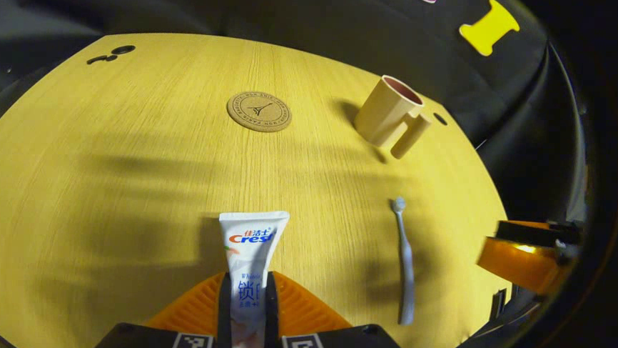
range offset the point at (x=392, y=114) behind the point at (x=235, y=284):
18.3 cm
depth to the point at (x=169, y=332):
5.4 cm
the point at (x=262, y=45) camera depth:
47.8 cm
viewer distance to the point at (x=258, y=18):
40.8 cm
the point at (x=109, y=40) camera distance:
30.7 cm
